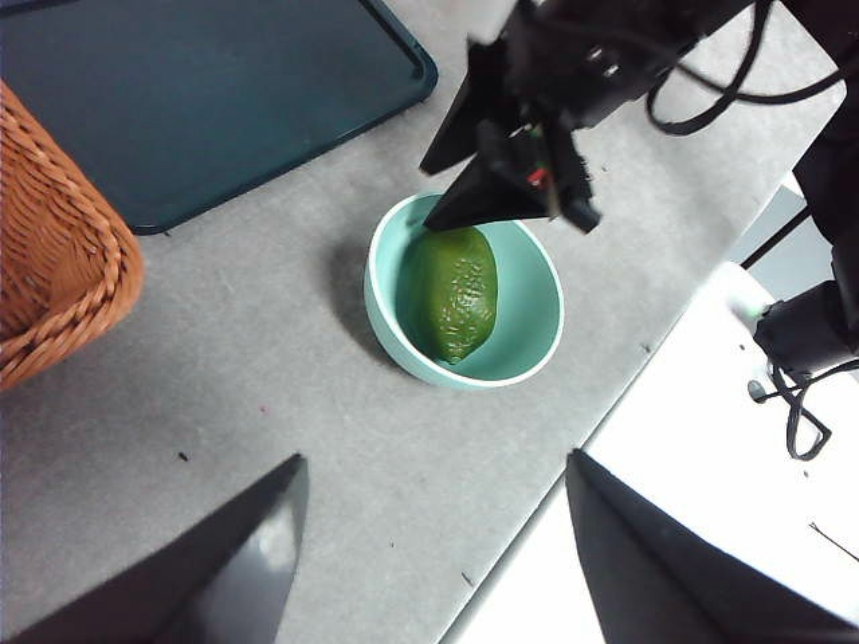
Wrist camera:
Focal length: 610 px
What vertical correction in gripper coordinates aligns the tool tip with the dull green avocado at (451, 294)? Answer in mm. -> Down by 35 mm.
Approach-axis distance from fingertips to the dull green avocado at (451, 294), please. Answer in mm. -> 224 mm.
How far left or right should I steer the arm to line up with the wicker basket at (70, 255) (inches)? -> Left by 6.4 in.
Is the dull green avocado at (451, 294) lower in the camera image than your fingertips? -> No.
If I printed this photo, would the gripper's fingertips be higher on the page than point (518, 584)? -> Yes.
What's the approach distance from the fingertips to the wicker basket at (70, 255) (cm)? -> 15.6 cm.
